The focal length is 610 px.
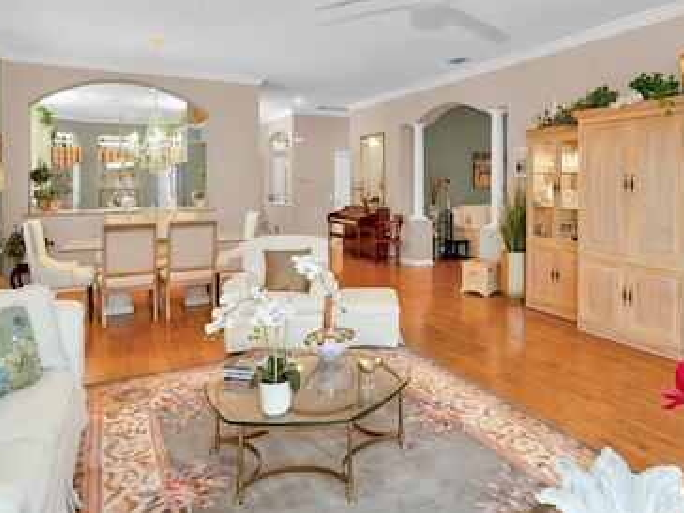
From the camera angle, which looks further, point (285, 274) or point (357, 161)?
point (357, 161)

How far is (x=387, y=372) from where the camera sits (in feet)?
10.6

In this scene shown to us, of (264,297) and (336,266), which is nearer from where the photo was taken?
(264,297)

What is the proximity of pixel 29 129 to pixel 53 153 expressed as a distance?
6357 mm

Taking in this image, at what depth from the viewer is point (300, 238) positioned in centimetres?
551

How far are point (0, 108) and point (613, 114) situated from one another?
6650 mm

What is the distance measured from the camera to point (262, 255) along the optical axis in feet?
17.9

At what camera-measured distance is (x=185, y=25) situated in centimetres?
616

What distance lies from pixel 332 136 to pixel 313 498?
34.7 feet

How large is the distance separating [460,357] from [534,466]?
198 cm

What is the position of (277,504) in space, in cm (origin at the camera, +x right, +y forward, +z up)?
(-27, 265, -108)

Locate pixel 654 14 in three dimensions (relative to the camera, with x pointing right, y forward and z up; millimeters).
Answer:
(2752, 5178, 2125)

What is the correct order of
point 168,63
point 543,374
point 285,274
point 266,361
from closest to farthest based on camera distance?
point 266,361 < point 543,374 < point 285,274 < point 168,63

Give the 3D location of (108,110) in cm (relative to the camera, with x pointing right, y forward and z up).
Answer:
(-458, 1282, 288)

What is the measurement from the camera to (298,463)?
304cm

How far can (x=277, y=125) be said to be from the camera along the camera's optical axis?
13518 mm

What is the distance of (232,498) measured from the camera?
272 cm

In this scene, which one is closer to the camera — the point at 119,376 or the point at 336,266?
the point at 119,376

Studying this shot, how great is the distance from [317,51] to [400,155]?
3282 mm

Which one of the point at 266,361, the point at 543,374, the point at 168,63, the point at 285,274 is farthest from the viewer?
the point at 168,63

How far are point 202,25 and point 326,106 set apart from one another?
232 inches

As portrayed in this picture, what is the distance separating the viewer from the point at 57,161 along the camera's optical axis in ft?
44.9

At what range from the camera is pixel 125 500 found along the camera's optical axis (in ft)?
9.06
